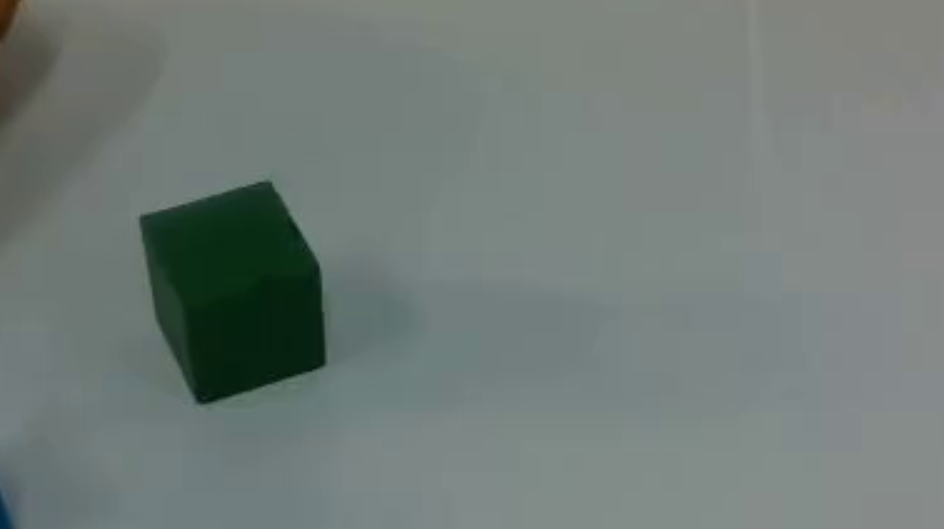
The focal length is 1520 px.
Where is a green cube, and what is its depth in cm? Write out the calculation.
Location: (236, 275)
Edges: (211, 199), (264, 384)
Span in pixels = √((264 - 211)² + (384 - 199)²) = 192 px
True span ≈ 6.5 cm
Depth = focal length · true span / span in pixels = 1520 · 6.5 / 192 = 51.5 cm
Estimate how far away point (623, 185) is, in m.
0.60
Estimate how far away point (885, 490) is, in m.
0.49
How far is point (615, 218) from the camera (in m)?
0.58
